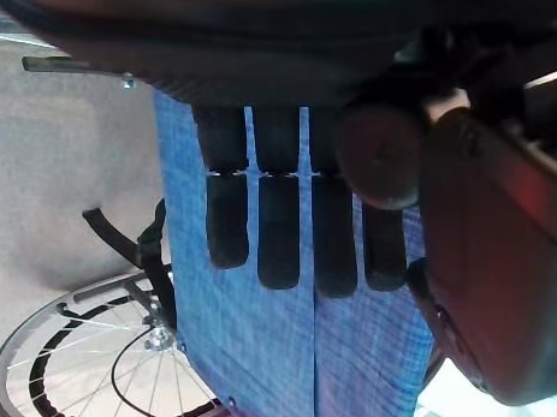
Give me the depth of the point at <351, 186>. No need to be exact. Tell me briefly.

Depth: 0.09 m.

Say the depth of the point at <69, 249>. No need to be exact. Tell me briefly.

Roughly 0.78 m from the viewpoint.

Which of the point at <553, 260> or the point at <408, 201> is the shorter distance from the camera? Answer in a sentence.

It's the point at <553, 260>.

What distance is the point at <472, 63> from the camera at? No need to be exact. Tell me briefly.

Maybe 0.06 m.

